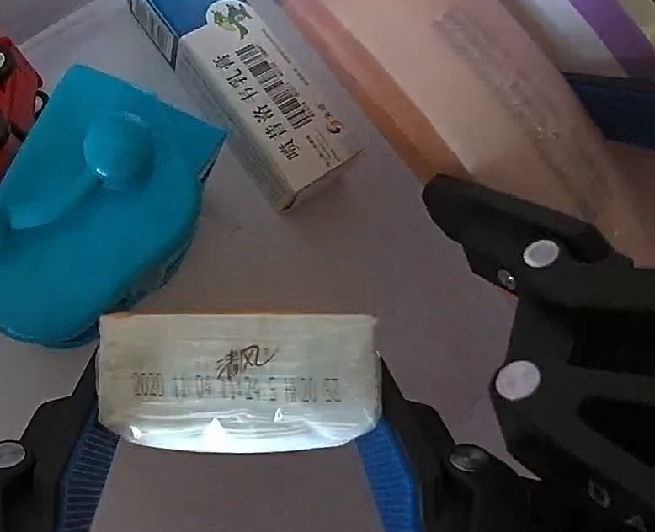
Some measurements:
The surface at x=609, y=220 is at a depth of 12 centimeters.
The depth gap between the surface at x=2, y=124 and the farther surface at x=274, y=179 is 5 centimeters.
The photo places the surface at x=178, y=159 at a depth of 13 centimeters.
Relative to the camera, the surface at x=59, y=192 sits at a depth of 11 centimeters.
